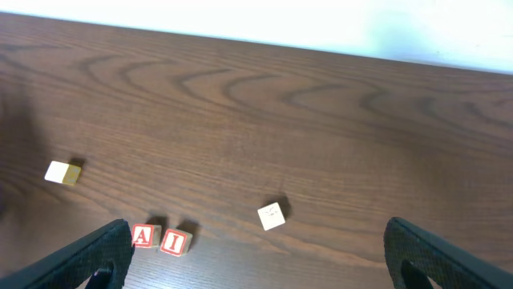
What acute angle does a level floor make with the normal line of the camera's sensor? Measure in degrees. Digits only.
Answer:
72
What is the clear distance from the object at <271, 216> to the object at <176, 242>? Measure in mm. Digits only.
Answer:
102
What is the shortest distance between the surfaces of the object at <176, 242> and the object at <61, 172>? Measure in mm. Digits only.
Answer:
187
